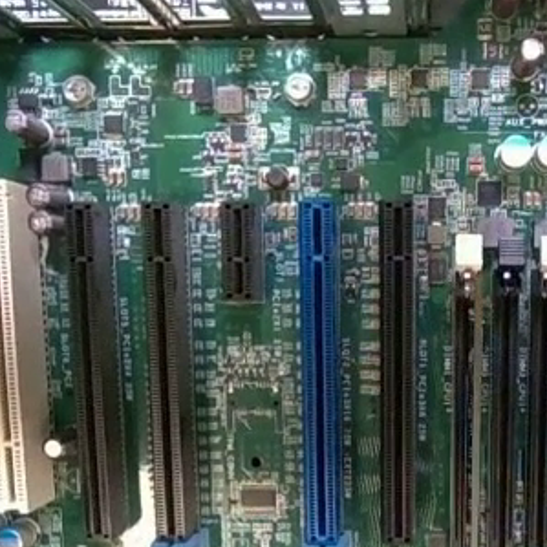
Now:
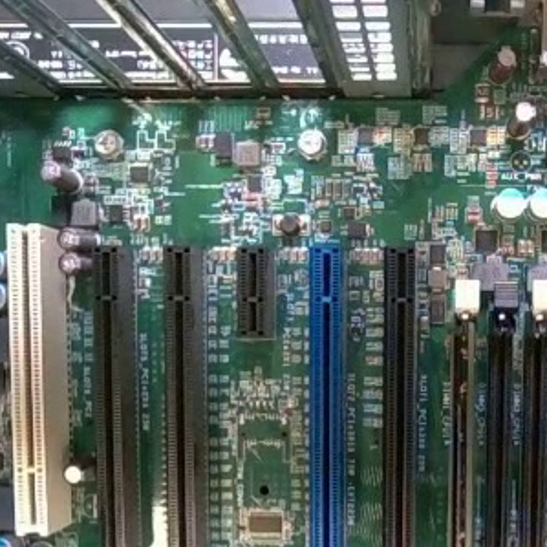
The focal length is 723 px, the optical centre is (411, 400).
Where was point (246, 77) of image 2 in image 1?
[226, 14]
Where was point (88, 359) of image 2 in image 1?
[65, 325]
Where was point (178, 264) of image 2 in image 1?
[157, 222]
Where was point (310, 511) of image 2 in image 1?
[304, 484]
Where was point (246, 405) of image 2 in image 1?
[234, 372]
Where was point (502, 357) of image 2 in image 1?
[507, 319]
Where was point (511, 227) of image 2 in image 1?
[516, 178]
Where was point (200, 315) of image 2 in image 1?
[183, 277]
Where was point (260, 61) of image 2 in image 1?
out of view
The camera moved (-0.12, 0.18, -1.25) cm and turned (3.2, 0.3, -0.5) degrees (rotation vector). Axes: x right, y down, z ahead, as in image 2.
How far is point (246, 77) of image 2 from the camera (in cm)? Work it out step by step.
Same point in image 1: (226, 14)
Lens distortion: small
Corrected for the turn = (226, 14) rotated by (-3.2, -0.3, 0.5) degrees = (230, 62)
Shift in x = 230 - 246 = -16 px
Pixels from centre = 230 - 411 = -181 px
Depth = (focal length * move right - pixels from centre * move ahead) / shift = (723 * (-0.12) - (-181) * (-1.25)) / (-16) = (-86.76 - 226.25) / (-16) = -313.01 / (-16) = 19.6 cm
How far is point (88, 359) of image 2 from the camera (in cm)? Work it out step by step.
Same point in image 1: (65, 325)
Lens distortion: small
Corrected for the turn = (65, 325) rotated by (-3.2, -0.3, 0.5) degrees = (62, 362)
Shift in x = 62 - 88 = -26 px
Pixels from centre = 62 - 411 = -349 px
Depth = (focal length * move right - pixels from centre * move ahead) / shift = (723 * (-0.12) - (-349) * (-1.25)) / (-26) = (-86.76 - 436.25) / (-26) = -523.01 / (-26) = 20.1 cm
